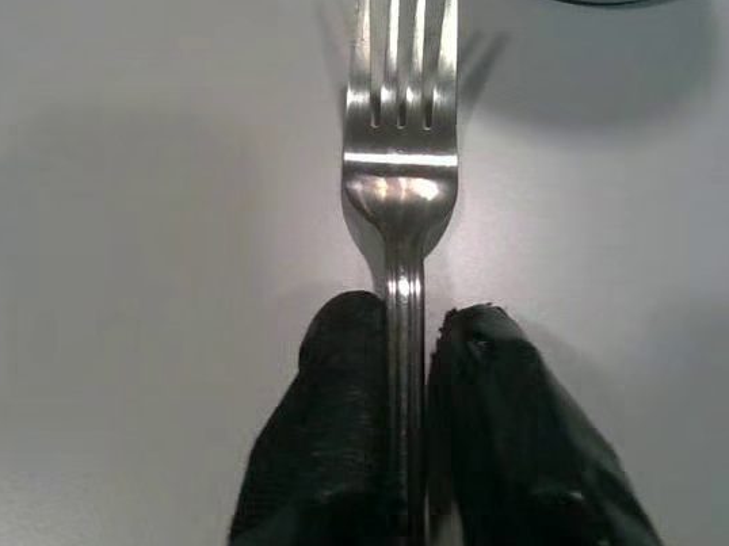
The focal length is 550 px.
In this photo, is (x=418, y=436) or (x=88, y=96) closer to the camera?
(x=418, y=436)

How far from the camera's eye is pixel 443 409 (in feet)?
0.291

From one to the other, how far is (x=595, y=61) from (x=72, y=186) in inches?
4.69

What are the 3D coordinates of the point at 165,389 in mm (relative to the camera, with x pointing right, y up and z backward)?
(-35, -21, -99)

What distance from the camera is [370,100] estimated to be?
116mm

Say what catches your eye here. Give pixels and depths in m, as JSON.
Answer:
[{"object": "silver fork", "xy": [400, 176], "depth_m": 0.109}]

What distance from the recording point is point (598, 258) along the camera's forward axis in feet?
0.363

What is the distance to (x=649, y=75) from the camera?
12.8 cm

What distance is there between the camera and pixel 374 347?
7.9 centimetres

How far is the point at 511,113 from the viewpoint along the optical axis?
4.76 inches

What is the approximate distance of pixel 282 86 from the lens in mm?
122

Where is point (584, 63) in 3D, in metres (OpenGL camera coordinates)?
(0.051, 0.049, -0.128)

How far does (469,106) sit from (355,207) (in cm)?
3.6

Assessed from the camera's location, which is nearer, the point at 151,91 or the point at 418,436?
the point at 418,436

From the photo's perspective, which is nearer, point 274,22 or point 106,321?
point 106,321

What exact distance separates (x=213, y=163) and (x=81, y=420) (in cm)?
5.5

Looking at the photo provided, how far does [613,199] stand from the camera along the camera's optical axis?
11.6 cm

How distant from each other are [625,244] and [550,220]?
1.6cm
